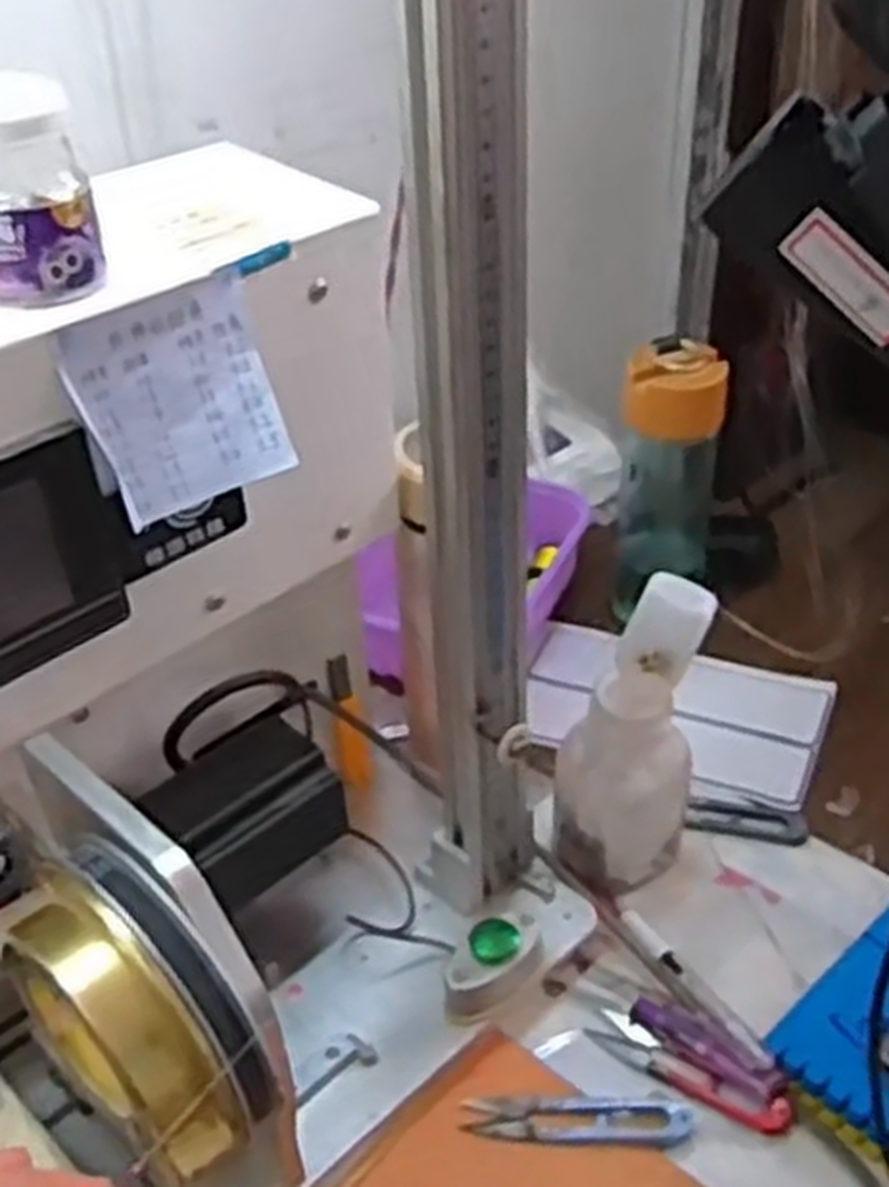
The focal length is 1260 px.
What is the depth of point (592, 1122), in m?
0.567
